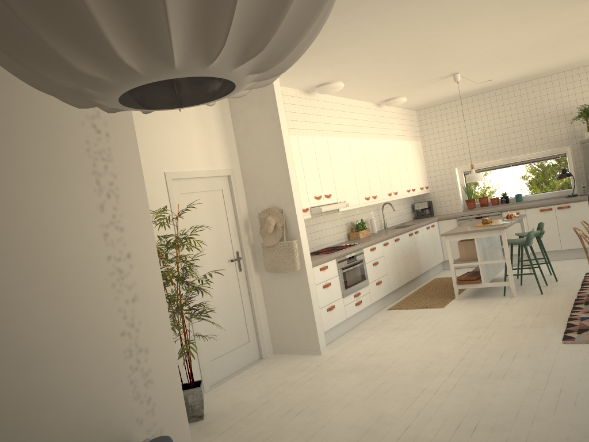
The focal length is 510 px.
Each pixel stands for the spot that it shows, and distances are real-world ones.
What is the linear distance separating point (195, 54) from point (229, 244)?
15.5ft

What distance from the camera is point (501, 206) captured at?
8611mm

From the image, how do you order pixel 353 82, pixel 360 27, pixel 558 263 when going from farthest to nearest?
pixel 558 263 → pixel 353 82 → pixel 360 27

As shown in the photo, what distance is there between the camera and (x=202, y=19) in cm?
53

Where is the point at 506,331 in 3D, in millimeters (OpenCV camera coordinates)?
(2020, 1091, 4860)

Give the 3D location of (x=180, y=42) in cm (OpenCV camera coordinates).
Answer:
(-12, -18, 54)

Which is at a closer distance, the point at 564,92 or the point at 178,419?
the point at 178,419

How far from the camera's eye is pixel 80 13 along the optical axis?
0.50 meters

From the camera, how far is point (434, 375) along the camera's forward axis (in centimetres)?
407

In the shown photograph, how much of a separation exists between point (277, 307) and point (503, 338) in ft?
7.31

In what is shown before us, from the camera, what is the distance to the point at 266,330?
18.0 feet

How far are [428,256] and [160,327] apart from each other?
670 centimetres

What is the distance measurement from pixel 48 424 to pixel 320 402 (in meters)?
2.58

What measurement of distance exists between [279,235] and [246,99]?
4.81ft

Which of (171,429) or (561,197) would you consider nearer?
(171,429)

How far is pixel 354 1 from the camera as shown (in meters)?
3.67

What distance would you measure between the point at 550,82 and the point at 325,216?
4.46 metres

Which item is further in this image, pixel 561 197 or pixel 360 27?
pixel 561 197

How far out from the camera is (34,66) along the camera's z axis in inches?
22.3

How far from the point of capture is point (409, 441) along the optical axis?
3.08 meters

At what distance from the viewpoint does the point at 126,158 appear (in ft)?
6.92

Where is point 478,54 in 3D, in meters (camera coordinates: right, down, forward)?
(2.13, -1.89, 5.92)

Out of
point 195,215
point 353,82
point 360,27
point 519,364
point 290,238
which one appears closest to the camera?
point 519,364
